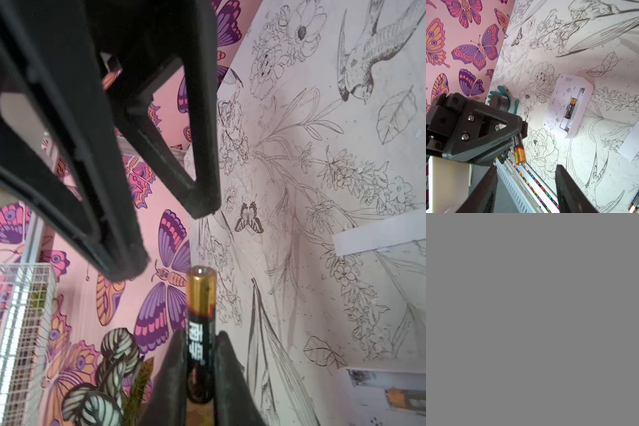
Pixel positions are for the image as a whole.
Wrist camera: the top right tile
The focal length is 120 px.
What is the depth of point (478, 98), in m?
0.76
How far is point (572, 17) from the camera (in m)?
0.36
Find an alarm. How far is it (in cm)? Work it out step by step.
Pixel: (561, 103)
Edge pixels: (549, 99), (584, 112)
Apparent size = sqrt((584 - 549)**2 + (112 - 99)**2) = 37 px
Real size ~ 8.6 cm
Depth = focal length * real size / apparent size = 120 * 8.6 / 37 = 27.9 cm
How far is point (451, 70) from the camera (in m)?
0.63
